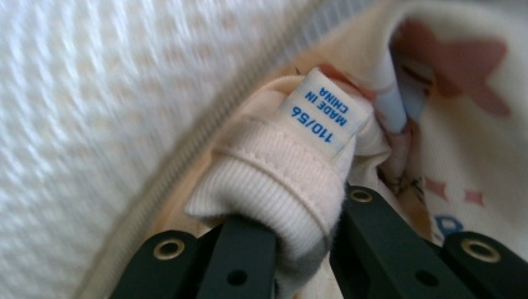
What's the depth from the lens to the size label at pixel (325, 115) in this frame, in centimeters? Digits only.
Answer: 7.5
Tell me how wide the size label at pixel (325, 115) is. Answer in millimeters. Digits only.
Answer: 21
